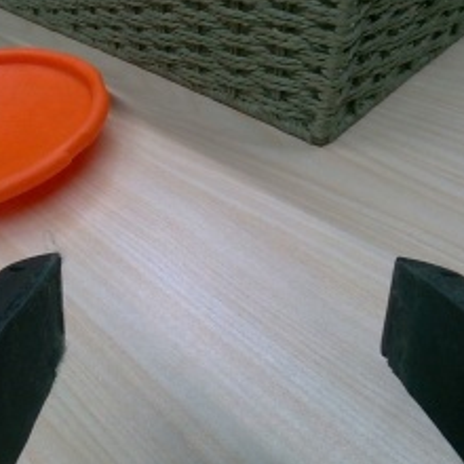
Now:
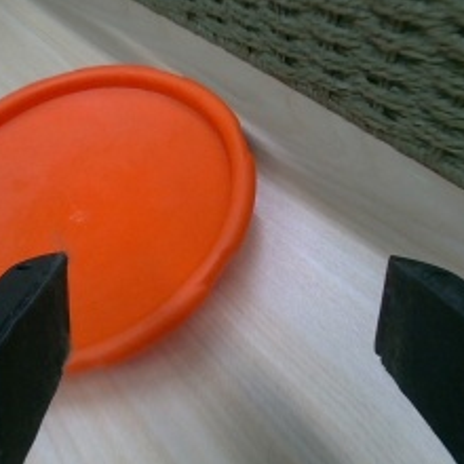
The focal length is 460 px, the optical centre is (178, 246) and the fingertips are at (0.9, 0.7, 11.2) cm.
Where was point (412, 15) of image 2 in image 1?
out of view
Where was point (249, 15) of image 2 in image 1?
[112, 18]
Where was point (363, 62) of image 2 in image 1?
[182, 35]
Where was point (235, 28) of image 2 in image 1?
[105, 30]
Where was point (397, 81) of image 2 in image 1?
[201, 45]
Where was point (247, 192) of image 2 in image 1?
[102, 113]
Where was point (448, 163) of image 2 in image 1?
[240, 100]
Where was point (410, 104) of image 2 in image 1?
[211, 60]
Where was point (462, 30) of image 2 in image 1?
[226, 3]
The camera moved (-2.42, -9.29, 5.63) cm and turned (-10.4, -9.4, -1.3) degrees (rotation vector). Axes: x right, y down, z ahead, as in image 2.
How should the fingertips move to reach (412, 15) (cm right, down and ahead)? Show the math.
Same point in image 1: out of view, so can't triangulate
Depth ~ 14.5 cm
Right of the camera = (x - centre x) * depth / focal length = (412 - 178) * 14.5 / 460 = 7.4 cm
Down from the camera = (y - centre y) * depth / focal length = (15 - 246) * 14.5 / 460 = -7.3 cm
From the fingertips = (right, down, depth) - fingertips = (7.4, -7.3, 14.5) - (0.9, 0.7, 11.2) = (6.5, -8.0, 3.3) cm
Between the fingers? no
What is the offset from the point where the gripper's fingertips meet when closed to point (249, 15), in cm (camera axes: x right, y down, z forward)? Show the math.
Same point in image 1: (112, 18)
Lens distortion: small
Without the rotation = (112, 18) rotated by (10.4, 9.4, 1.3) degrees = (192, -96)
Disparity in y = -96 - 15 = -111 px
Pixels from centre = -96 - 246 = -342 px
Depth = (focal length * move down - pixels from centre * move ahead) / disparity = (460 * (-9.29) - (-342) * 5.63) / (-111) = (-4273.4 - (-1925.46)) / (-111) = -2347.94 / (-111) = 21.2 cm
Right of the camera = (x - centre x) * depth / focal length = (249 - 178) * 21.2 / 460 = 3.3 cm
Down from the camera = (y - centre y) * depth / focal length = (15 - 246) * 21.2 / 460 = -10.6 cm
From the fingertips = (right, down, depth) - fingertips = (3.3, -10.6, 21.2) - (0.9, 0.7, 11.2) = (2.4, -11.3, 10.0) cm
Between the fingers? no
